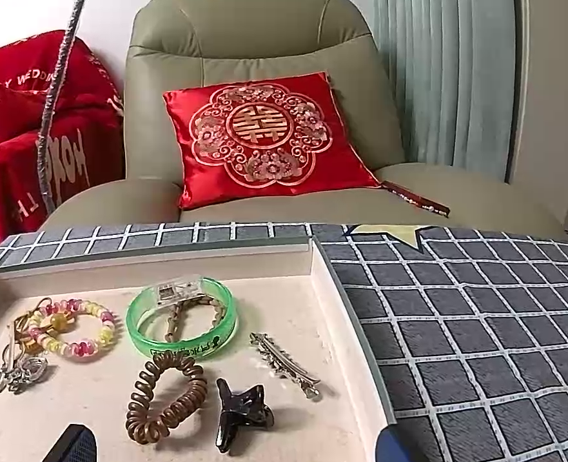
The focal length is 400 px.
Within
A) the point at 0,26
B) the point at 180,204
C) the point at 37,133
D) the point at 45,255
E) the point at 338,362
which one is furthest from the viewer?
the point at 0,26

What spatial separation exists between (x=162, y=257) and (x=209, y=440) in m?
0.166

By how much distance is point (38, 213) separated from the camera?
2.429ft

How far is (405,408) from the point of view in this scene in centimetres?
20.2

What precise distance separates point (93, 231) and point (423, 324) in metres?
0.359

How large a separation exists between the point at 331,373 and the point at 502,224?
0.554 metres

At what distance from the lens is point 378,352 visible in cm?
24.6

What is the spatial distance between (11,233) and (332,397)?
0.800 meters

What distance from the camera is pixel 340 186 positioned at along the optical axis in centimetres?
81.6

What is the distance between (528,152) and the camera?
2.967 ft

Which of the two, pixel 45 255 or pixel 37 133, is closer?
pixel 45 255

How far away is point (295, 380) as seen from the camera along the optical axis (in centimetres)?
21.6

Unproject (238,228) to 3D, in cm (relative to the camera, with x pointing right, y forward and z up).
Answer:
(-4.7, 41.7, 0.3)

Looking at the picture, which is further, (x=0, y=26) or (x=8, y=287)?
(x=0, y=26)

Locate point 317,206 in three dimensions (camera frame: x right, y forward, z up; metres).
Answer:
(0.061, 0.721, 0.045)

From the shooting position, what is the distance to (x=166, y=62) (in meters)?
1.014

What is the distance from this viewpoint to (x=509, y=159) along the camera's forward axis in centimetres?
93.1

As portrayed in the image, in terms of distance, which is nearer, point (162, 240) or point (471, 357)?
point (471, 357)

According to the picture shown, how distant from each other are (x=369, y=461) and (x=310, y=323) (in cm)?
11.6

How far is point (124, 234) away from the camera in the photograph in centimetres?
41.2

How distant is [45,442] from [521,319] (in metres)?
0.354

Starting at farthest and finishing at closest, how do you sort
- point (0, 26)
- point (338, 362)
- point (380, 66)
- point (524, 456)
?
point (0, 26) → point (380, 66) → point (338, 362) → point (524, 456)

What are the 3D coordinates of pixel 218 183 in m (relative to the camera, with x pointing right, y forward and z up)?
(-0.127, 0.787, 0.097)
